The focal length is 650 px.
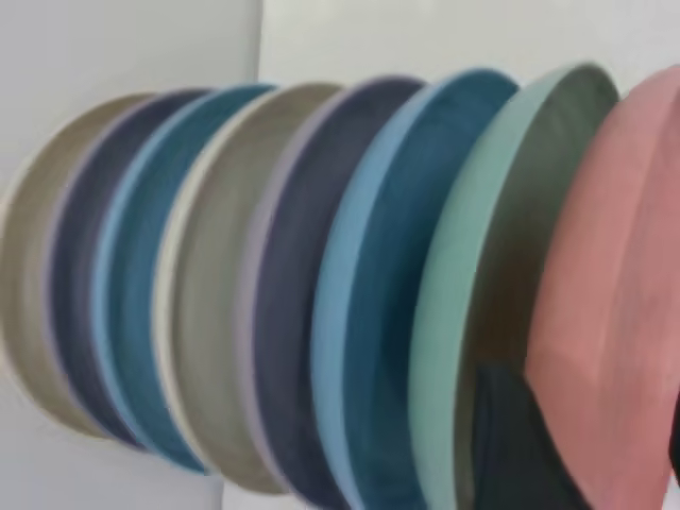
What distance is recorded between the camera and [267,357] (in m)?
0.24

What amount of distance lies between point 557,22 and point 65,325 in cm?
30.5

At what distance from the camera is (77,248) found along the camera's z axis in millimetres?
290

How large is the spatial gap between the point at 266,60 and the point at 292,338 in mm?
277

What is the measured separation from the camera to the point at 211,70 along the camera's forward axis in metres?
0.42

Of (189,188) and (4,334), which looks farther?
(4,334)

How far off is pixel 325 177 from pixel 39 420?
0.722 feet

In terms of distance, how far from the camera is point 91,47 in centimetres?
35.2

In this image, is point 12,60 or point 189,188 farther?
point 12,60

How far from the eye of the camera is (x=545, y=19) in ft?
1.23

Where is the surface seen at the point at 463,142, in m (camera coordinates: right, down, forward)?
(0.047, -0.048, 0.262)

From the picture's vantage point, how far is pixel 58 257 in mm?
285

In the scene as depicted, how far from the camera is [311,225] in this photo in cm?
25.1

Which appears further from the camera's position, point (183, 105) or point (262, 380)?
point (183, 105)

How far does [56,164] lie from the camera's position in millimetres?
313

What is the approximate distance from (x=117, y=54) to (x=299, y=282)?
0.663 feet

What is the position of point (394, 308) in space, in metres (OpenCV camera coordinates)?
(0.018, 0.017, 0.246)

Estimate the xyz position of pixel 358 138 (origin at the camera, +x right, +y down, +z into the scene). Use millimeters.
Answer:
(5, -51, 264)

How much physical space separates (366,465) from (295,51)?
1.016 ft

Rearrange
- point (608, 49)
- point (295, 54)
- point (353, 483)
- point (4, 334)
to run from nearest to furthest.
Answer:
point (353, 483) < point (4, 334) < point (608, 49) < point (295, 54)

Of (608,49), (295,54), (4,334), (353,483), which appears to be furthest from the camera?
(295,54)

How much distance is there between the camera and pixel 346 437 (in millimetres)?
234

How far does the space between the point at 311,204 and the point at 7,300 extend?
0.16 meters
